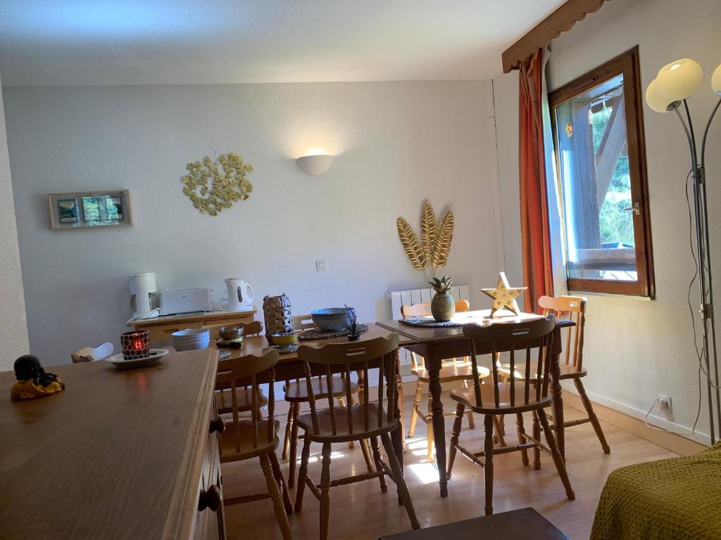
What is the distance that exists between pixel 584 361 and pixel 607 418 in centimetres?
42

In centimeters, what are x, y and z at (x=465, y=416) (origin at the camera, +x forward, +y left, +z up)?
(389, -73, -101)

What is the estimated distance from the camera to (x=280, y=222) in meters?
4.52

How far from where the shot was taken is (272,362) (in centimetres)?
220

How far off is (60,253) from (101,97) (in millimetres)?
1209

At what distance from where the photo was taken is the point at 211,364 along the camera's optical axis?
128cm

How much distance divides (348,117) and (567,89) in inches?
67.1

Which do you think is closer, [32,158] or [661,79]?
[661,79]

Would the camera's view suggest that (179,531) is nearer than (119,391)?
Yes

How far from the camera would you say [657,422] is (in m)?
3.17

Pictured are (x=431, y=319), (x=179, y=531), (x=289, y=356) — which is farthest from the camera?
(x=431, y=319)

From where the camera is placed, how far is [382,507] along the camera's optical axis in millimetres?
2627

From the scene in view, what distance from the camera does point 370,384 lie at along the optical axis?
185 inches

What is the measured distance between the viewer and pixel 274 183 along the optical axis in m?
4.50

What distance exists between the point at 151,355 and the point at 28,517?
0.87 m

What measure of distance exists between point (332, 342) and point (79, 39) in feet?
7.92

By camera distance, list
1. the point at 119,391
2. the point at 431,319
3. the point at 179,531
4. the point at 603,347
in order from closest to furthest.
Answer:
the point at 179,531 < the point at 119,391 < the point at 431,319 < the point at 603,347

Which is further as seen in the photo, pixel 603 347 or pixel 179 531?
pixel 603 347

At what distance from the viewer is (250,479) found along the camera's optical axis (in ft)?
10.1

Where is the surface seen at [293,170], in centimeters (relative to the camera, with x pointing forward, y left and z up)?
(454, 54, 80)

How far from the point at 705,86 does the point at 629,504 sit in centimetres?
221

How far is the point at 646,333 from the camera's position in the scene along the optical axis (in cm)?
324

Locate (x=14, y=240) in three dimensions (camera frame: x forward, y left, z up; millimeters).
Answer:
(2684, 1645, 139)
